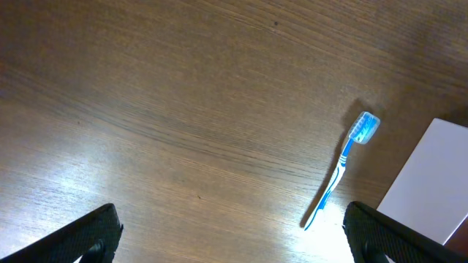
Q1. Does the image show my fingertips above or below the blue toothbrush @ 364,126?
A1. below

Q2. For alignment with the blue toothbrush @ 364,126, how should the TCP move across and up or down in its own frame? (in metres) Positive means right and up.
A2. +0.15, -0.04

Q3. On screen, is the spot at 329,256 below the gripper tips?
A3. yes

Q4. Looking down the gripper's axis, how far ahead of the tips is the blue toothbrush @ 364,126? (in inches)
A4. 7

